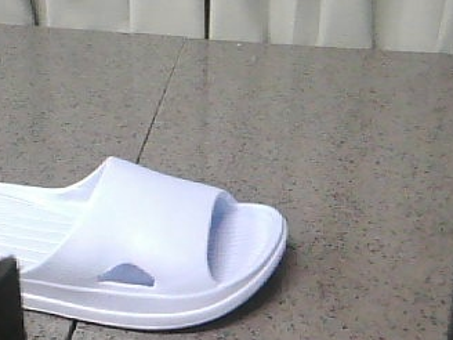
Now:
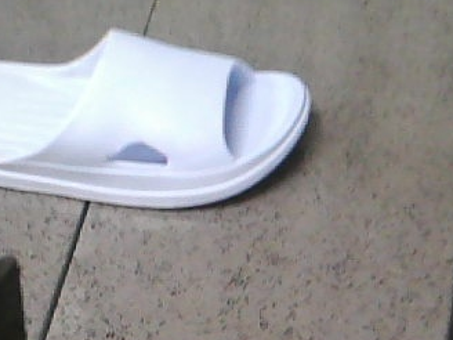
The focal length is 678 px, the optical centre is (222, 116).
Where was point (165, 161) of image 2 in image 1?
[151, 283]
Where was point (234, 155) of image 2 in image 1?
[215, 280]
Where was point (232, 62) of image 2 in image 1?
[218, 192]
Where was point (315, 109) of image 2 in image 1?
[292, 241]
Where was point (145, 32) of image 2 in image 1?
[138, 161]
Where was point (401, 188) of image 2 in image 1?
[369, 320]
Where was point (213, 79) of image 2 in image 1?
[200, 206]
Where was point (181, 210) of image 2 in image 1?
[163, 333]
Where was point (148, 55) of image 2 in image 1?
[141, 185]
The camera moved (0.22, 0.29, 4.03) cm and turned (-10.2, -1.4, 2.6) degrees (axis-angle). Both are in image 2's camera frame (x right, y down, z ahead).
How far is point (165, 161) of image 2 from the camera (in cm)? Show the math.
In image 1: (151, 283)
Lens distortion: small
Corrected for the turn = (151, 283) rotated by (10.2, 1.4, -2.6) degrees = (174, 161)
Shift in x = 174 − 165 = 9 px, too small to triangulate
Depth ≈ 35.9 cm
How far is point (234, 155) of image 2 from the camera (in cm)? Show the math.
In image 1: (215, 280)
Lens distortion: small
Corrected for the turn = (215, 280) rotated by (10.2, 1.4, -2.6) degrees = (236, 156)
Shift in x = 236 − 234 = 2 px, too small to triangulate
Depth ≈ 36.0 cm
